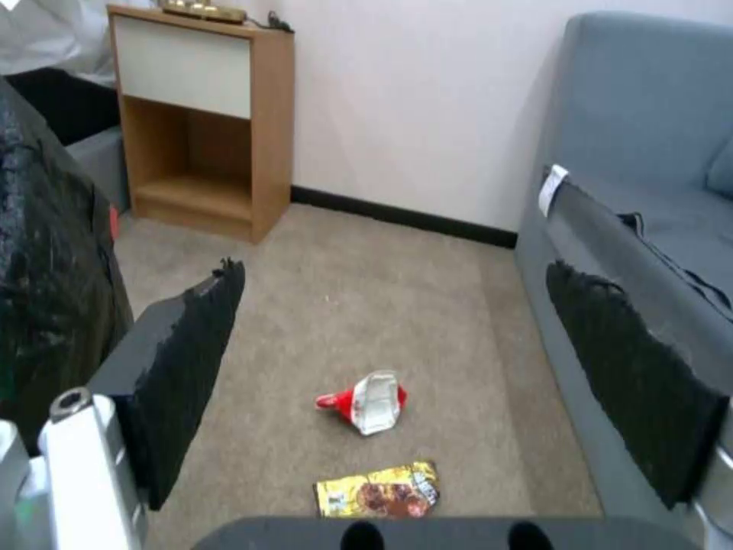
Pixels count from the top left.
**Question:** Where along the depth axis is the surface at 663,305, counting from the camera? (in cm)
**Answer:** Estimated at 49 centimetres.

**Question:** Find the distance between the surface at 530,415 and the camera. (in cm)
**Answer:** Around 73 centimetres.

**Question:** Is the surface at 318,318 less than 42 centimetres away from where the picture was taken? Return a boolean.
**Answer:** False

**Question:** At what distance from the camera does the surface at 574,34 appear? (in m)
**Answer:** Close to 1.02 metres.

